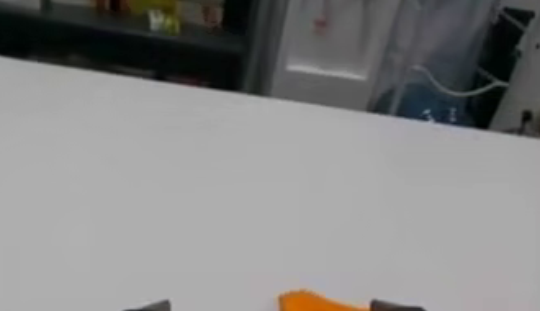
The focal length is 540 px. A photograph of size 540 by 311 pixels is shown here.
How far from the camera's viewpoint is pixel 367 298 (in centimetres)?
28.9

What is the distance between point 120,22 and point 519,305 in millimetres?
1437

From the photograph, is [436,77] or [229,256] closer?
[229,256]

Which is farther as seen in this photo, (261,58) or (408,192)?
(261,58)

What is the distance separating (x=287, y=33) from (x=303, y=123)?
104.7 centimetres

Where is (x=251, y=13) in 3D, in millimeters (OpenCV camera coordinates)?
(-58, -419, 1626)

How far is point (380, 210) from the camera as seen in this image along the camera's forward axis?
14.37 inches

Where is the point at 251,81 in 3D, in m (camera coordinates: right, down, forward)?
(-0.060, -0.228, 1.680)

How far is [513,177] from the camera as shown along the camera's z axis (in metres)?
0.45

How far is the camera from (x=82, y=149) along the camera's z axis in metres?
0.36

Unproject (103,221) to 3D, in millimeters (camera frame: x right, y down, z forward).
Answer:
(-94, 38, 300)

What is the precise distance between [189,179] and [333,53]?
1.23m

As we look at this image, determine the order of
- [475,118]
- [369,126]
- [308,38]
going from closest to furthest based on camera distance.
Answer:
[369,126] < [308,38] < [475,118]

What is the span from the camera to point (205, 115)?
43.4 cm

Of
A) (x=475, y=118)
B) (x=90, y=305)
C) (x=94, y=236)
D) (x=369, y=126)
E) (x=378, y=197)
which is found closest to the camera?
(x=90, y=305)

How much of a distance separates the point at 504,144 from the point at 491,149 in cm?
2.5

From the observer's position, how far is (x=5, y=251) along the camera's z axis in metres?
0.27

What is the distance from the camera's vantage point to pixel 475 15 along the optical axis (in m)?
1.87

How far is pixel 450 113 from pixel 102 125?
1545 millimetres

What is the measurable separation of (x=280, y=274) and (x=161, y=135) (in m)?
0.16

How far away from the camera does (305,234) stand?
1.067 feet

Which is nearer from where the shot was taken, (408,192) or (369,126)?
(408,192)

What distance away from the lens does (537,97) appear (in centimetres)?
206.5
